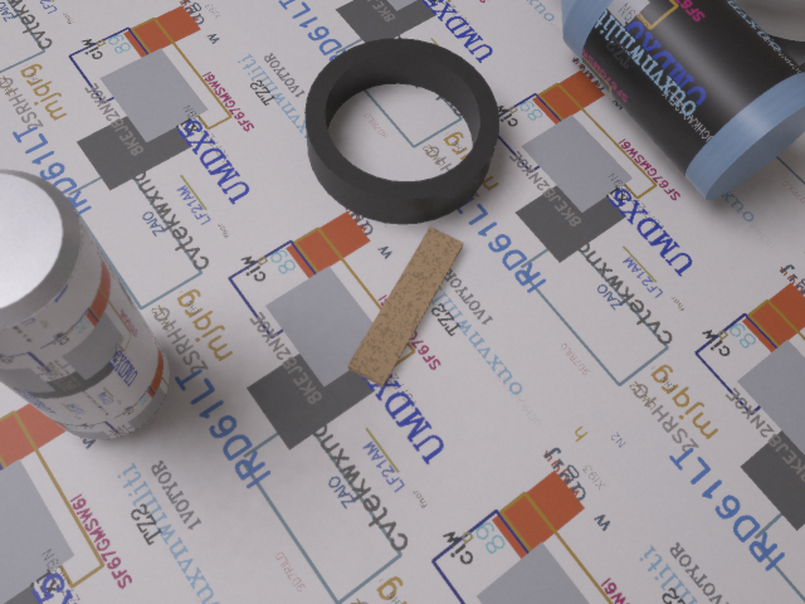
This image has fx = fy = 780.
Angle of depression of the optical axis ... 66 deg
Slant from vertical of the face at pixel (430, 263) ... 90 deg
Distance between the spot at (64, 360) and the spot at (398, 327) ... 15.2cm
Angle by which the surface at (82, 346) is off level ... 90 deg
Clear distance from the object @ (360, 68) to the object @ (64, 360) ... 10.9cm
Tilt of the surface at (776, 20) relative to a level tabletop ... 64 deg
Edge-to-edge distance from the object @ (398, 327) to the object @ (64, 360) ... 7.8cm
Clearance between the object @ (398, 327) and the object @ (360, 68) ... 0.5cm
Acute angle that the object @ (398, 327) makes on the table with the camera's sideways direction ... 62 deg
